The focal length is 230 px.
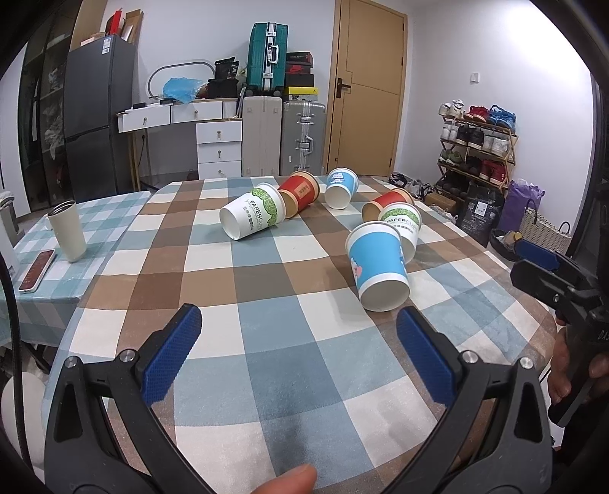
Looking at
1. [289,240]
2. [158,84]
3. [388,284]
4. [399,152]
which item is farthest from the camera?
[399,152]

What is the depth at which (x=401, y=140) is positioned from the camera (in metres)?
2.858

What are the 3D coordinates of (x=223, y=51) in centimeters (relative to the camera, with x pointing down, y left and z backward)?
(-182.2, 72.8, -162.2)

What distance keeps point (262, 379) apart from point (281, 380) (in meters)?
0.018

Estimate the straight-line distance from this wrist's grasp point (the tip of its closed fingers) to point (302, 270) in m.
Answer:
0.204

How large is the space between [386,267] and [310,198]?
11.01 inches

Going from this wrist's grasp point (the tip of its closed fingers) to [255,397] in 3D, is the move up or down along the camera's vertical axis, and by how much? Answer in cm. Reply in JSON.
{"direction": "down", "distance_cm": 10.2}

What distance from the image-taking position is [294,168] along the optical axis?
2071 millimetres

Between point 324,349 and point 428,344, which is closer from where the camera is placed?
point 428,344

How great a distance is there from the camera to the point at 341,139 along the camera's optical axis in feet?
8.298

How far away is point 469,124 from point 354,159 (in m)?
1.464

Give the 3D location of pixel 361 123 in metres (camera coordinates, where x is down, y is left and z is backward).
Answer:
(-1.381, -0.736, -2.475)

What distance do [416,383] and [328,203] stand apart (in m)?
0.427

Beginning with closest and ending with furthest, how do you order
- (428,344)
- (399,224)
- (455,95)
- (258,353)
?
(428,344) → (258,353) → (399,224) → (455,95)

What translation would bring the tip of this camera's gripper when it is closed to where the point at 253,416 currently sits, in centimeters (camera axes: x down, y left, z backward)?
(11.2, 3.7, -2.0)

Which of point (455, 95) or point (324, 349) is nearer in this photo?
point (324, 349)

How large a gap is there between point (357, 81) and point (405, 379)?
2880mm

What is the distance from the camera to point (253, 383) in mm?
178

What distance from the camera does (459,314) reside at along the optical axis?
10.09 inches

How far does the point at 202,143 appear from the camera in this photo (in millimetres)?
1758

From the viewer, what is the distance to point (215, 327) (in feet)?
0.758

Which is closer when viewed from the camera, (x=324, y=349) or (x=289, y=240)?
(x=324, y=349)

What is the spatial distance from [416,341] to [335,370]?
139 mm

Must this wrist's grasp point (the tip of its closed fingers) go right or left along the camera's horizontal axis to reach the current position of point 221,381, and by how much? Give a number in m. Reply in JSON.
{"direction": "left", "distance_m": 0.070}

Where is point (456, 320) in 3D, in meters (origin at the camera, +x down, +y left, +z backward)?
(0.108, -0.210, -0.248)

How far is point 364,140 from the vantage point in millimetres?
2596

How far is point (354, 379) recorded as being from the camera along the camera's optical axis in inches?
7.36
